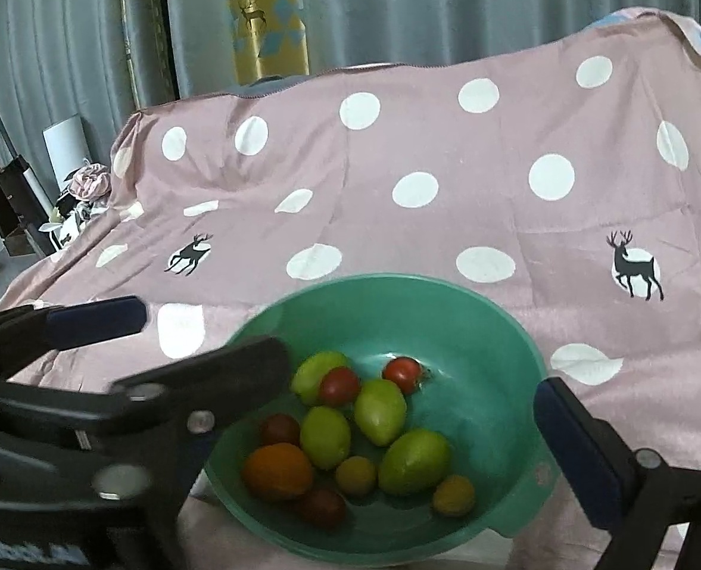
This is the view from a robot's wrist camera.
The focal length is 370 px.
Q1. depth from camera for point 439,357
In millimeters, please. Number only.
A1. 272

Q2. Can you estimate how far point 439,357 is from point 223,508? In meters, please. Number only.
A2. 0.189

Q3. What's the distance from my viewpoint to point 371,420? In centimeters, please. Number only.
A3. 22.7

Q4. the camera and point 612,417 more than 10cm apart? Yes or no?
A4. yes

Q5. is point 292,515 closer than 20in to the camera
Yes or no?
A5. yes

